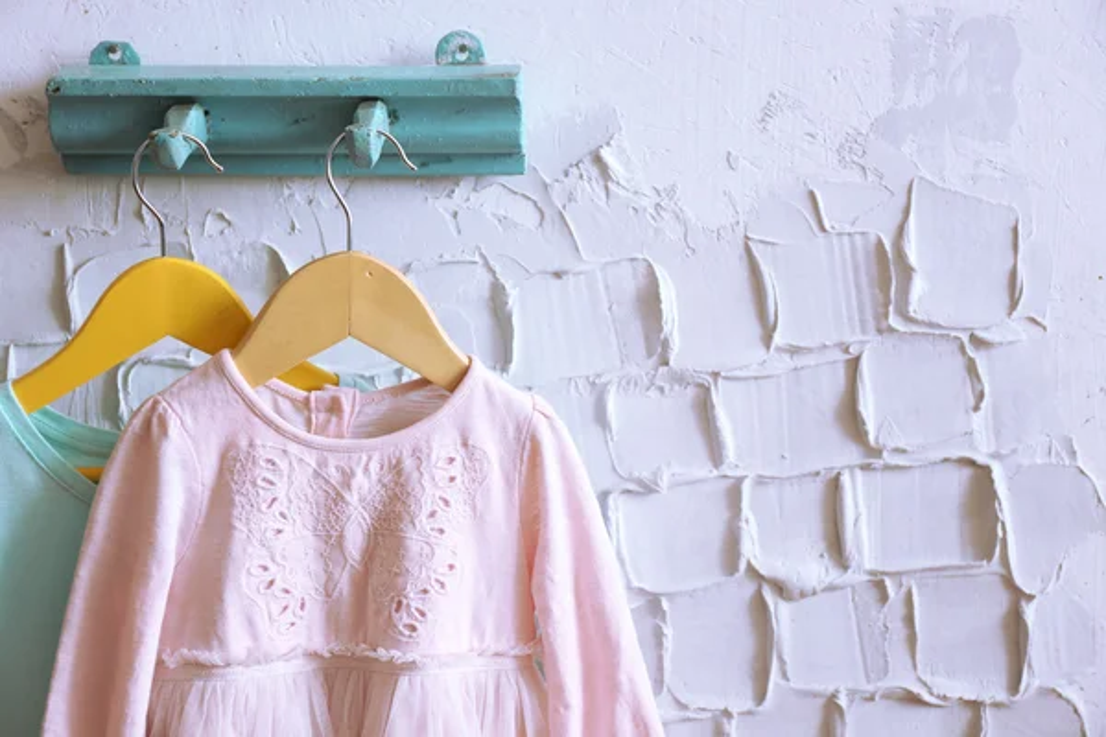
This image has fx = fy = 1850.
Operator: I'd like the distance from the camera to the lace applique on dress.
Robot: The camera sees the lace applique on dress at a depth of 1.21 m.
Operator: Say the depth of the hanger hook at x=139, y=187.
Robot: The image puts the hanger hook at x=139, y=187 at a depth of 1.32 m.
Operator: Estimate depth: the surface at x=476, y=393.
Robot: From the lens, the surface at x=476, y=393 is about 1.22 m away.
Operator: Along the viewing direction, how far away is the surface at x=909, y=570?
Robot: Seen from the camera, the surface at x=909, y=570 lies at a depth of 1.39 m.
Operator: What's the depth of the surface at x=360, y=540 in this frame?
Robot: The camera is separated from the surface at x=360, y=540 by 1.22 m.
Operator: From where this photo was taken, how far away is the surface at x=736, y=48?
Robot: As far as I can tell, the surface at x=736, y=48 is 1.37 m from the camera.
